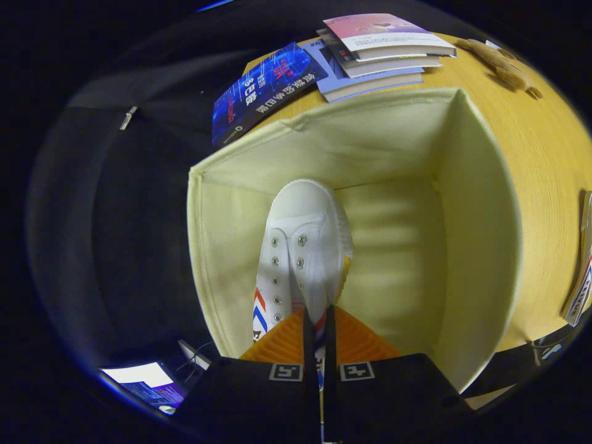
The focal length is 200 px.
**How much further from the camera does pixel (246,242) appear to be than pixel (388,110)?
[a] 114 millimeters [b] 78 millimeters**
[a] 114 millimeters

**Which one is closer to the lens, pixel (177,257) or pixel (251,124), in this image?
[a] pixel (177,257) [b] pixel (251,124)**
[b] pixel (251,124)

**Depth comparison between pixel (251,284) and pixel (356,154): which is farther?
[a] pixel (356,154) [b] pixel (251,284)**
[b] pixel (251,284)

